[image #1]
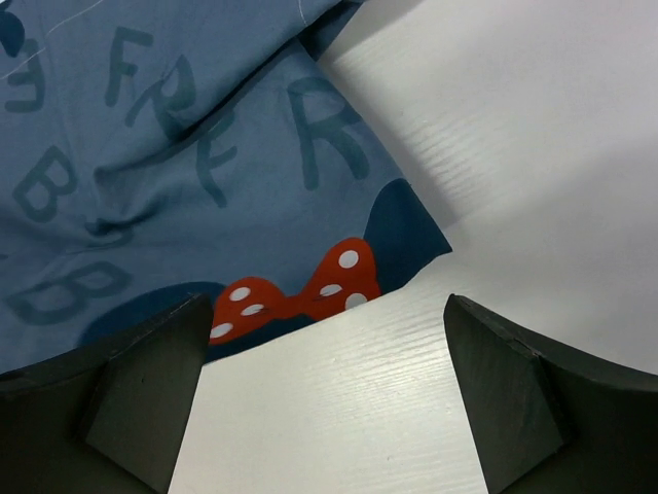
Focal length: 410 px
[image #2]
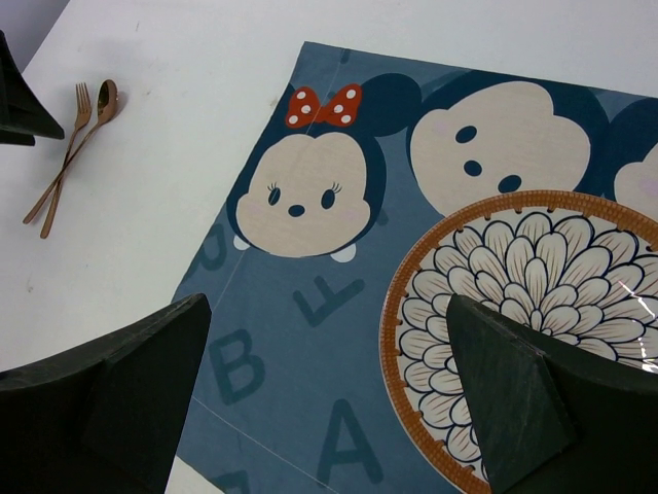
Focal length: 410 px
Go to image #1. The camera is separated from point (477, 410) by 11.5 cm.
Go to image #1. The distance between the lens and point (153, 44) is 27.7 cm.
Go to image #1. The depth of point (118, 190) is 28.7 cm.
